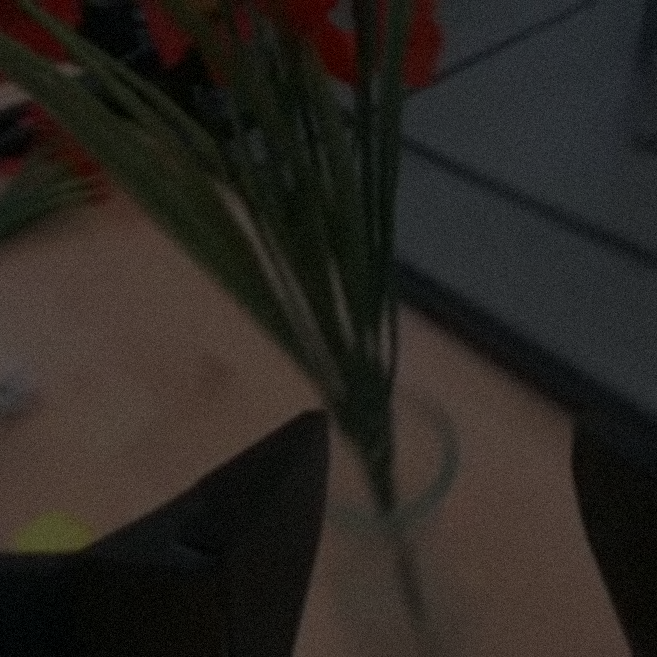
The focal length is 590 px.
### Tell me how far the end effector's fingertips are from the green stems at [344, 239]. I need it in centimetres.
About 4.9 centimeters.

